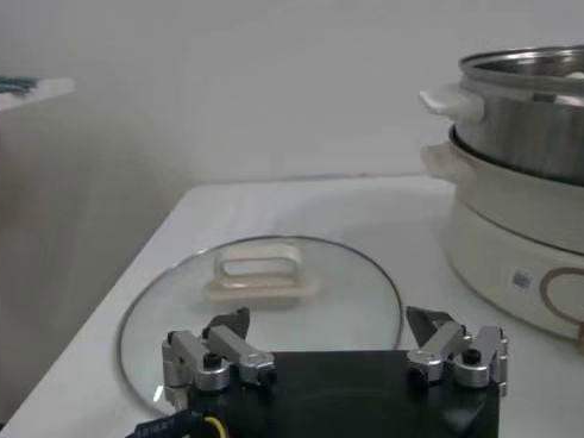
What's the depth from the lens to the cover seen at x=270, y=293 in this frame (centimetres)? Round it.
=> about 39 centimetres
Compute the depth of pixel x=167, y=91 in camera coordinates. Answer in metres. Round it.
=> about 0.67 metres
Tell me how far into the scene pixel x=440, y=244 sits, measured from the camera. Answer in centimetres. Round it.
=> about 49 centimetres
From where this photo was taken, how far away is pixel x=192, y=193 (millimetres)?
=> about 708 millimetres
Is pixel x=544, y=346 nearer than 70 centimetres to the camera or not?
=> yep
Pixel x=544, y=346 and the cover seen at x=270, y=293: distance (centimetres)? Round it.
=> about 25 centimetres
